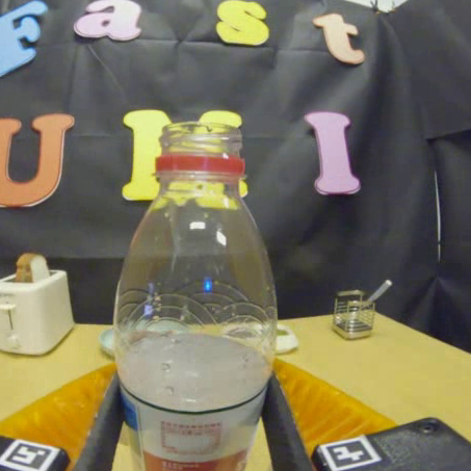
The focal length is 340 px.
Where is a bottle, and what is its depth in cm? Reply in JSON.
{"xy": [194, 297], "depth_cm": 10.1}
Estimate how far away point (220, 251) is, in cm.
10.3
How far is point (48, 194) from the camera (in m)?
0.89
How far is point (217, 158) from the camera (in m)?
0.10
